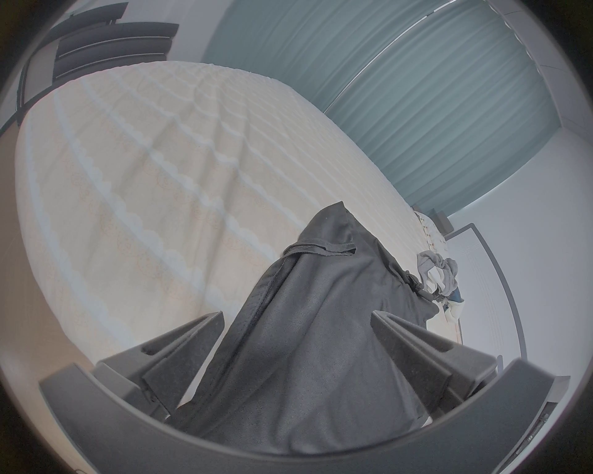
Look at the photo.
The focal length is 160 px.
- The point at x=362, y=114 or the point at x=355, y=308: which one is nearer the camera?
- the point at x=355, y=308
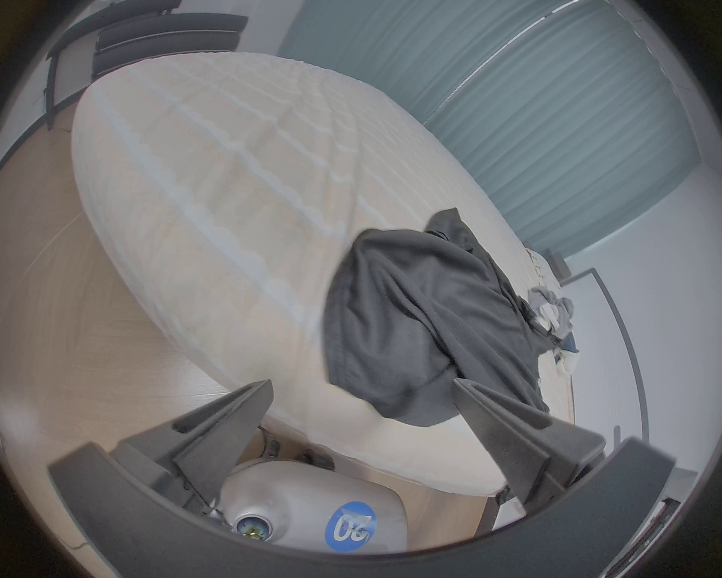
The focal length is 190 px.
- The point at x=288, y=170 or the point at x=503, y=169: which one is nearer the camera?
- the point at x=288, y=170
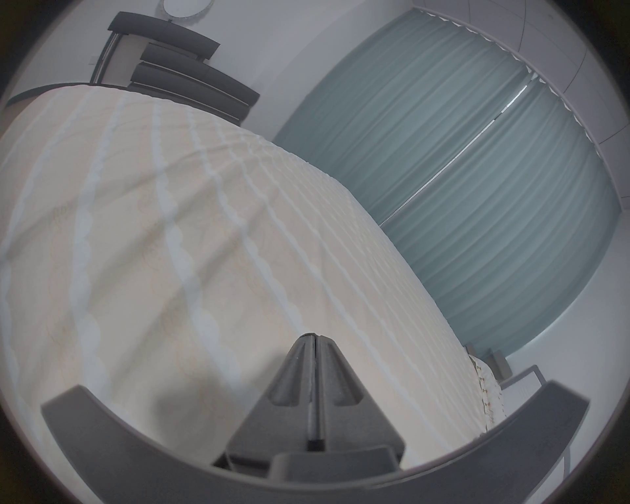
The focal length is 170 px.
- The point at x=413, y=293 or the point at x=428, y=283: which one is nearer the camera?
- the point at x=413, y=293
